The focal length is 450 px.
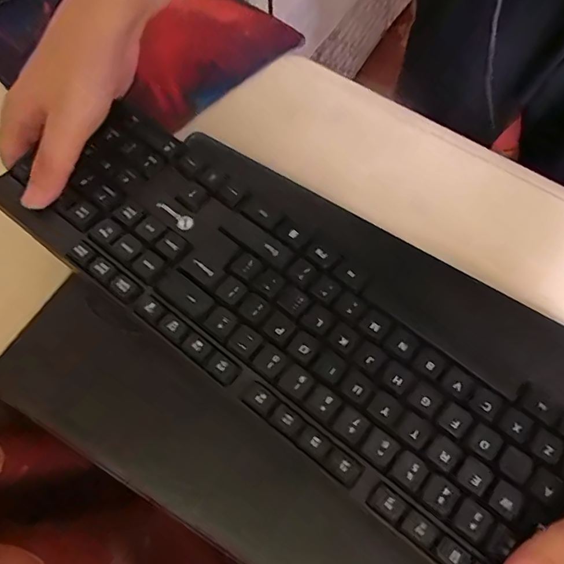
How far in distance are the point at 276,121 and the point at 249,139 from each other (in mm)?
30

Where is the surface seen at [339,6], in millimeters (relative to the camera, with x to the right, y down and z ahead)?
(125, -572, 989)

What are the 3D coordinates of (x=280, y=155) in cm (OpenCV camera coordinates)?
(0.0, -11.6, 43.4)

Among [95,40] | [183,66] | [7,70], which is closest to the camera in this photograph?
[95,40]

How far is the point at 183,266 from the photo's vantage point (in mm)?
289

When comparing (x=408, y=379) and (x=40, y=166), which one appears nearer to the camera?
(x=408, y=379)

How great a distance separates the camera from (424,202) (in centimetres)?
42.9

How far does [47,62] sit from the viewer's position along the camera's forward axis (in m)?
0.29

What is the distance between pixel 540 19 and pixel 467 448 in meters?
0.46

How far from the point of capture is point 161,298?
0.28 meters

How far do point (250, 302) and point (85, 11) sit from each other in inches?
7.66

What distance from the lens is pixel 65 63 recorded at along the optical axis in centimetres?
28.6

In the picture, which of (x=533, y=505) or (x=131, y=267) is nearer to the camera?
(x=533, y=505)

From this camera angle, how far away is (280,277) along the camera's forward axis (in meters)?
0.28

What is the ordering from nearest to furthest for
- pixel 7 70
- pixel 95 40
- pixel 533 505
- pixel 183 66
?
pixel 533 505, pixel 95 40, pixel 183 66, pixel 7 70

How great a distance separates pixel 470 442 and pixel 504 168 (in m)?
0.28

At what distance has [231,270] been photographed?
287 millimetres

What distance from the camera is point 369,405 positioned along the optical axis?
0.24 m

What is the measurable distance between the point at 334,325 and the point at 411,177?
0.739 ft

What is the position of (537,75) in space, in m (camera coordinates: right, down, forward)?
(0.291, -0.232, 0.512)

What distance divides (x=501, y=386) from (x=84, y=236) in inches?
10.64

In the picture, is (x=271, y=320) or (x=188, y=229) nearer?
(x=271, y=320)

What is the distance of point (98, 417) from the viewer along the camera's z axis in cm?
39.7
